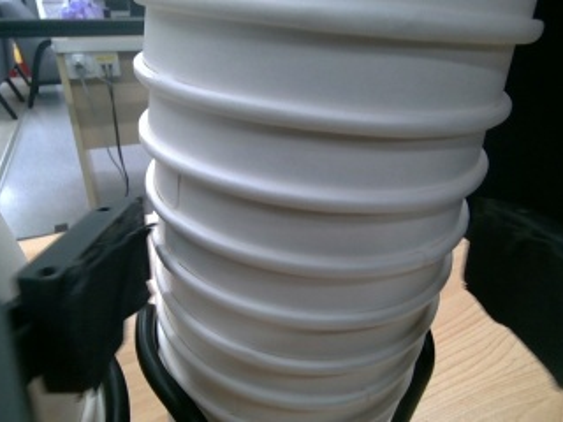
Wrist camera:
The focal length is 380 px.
How far is the surface at <512, 382> away from the surface at <23, 65> (millimetres)? Tell me briefly.
Answer: Best guess: 3834 millimeters.
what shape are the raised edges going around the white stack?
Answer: they're rounded rings that curve around the stack.
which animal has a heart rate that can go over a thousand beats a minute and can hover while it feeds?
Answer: a hummingbird
camera to the surface at <108, 296> distance pls
(in millimetres) Tell me briefly.
Answer: Maybe 75 millimeters.
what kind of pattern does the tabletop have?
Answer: light wood grain
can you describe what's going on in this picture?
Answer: a tall stack of white, cup-like pieces fills the middle of the view, with dark gripper fingers on either side and a black wire-like frame around its lower part. it's over a light wooden surface, and behind it there's a room with a grey floor, a desk and some cables.
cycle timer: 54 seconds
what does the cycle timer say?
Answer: the cycle timer says 54 seconds.
Any idea how far the point at <310, 176> is from the surface at <247, 255> (millimetres)? Tell me briefly.
Answer: Somewhere around 18 millimeters.
